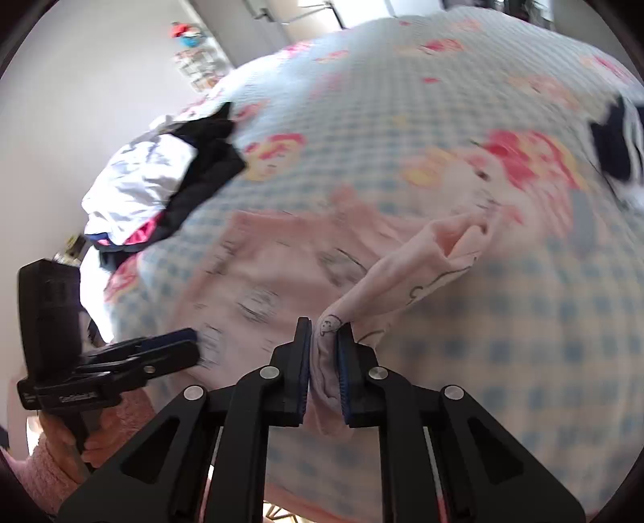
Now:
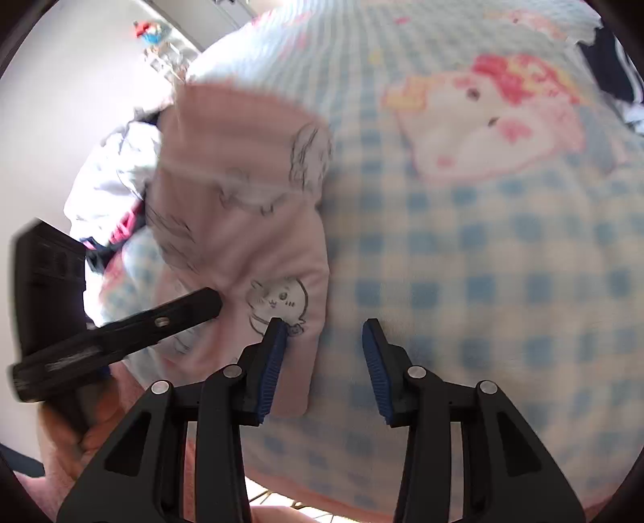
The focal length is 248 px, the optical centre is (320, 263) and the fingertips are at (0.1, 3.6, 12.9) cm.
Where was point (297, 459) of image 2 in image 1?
[291, 467]
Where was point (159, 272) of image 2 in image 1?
[180, 289]
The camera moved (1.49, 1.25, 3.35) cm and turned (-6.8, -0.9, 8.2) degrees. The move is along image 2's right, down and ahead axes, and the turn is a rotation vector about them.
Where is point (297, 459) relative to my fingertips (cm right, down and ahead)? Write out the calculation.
Same point in image 1: (291, 467)
Lens distortion: too large to triangulate
Estimated depth: about 11.6 cm
Right of the camera: about -1.4 cm
Down from the camera: about 12.0 cm
From the fingertips = (right, down, depth) - fingertips = (-1.4, 12.0, 11.6) - (0.1, 3.6, 12.9) = (-1.5, 8.4, -1.3) cm
If I closed now, would that point be between the fingertips? no
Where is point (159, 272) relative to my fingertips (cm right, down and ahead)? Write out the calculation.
Same point in image 1: (180, 289)
Lens distortion: too large to triangulate
Estimated depth: about 21.5 cm
Right of the camera: about -16.4 cm
Down from the camera: about 1.0 cm
From the fingertips = (right, down, depth) - fingertips = (-16.4, 1.0, 21.5) - (0.1, 3.6, 12.9) = (-16.5, -2.6, 8.6) cm
If I closed now, would that point be between the fingertips? no
